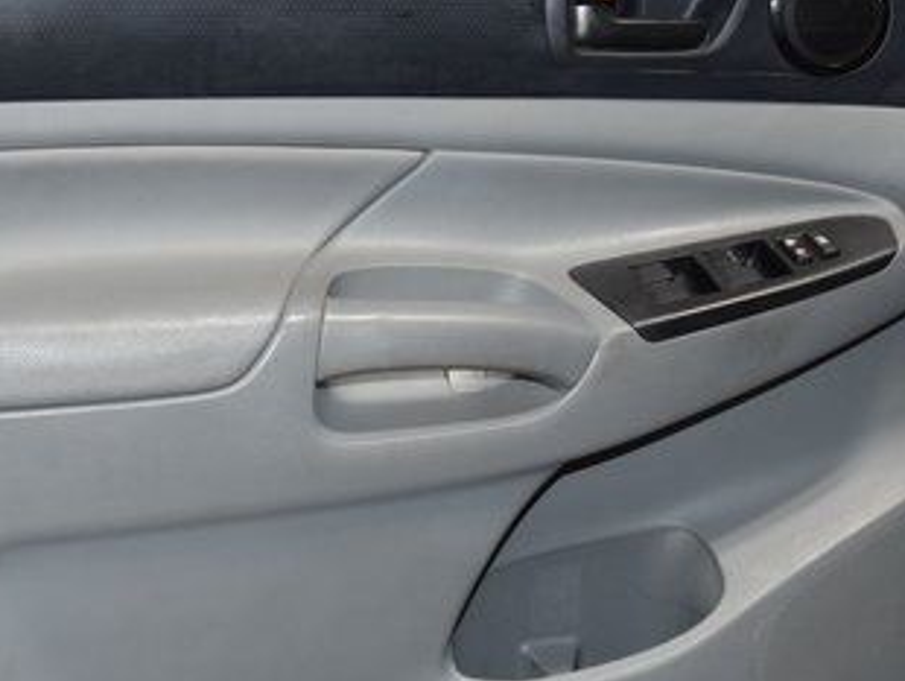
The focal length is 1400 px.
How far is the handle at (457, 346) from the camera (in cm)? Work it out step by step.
Opposite edges: (319, 339), (597, 346)
True size ≈ 19.0 cm
Size in pixels = sqrt((597 - 319)^2 + (346 - 339)^2) = 278 px
Depth = focal length * true size / size in pixels = 1400 * 19.0 / 278 = 95.7 cm
